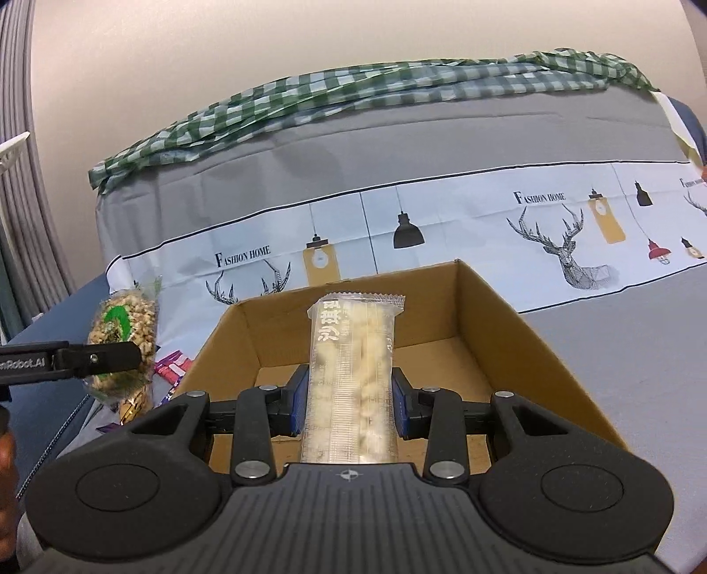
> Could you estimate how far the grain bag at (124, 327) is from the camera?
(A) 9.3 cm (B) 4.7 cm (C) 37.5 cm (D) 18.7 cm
D
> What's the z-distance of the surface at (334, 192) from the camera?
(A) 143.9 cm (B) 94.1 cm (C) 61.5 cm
C
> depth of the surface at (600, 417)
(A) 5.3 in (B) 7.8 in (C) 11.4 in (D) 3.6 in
A
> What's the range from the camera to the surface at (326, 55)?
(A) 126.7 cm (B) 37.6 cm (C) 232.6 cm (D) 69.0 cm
D
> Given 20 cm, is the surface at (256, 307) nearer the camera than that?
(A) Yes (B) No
B
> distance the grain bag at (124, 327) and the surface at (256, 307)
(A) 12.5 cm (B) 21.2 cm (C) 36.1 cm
B
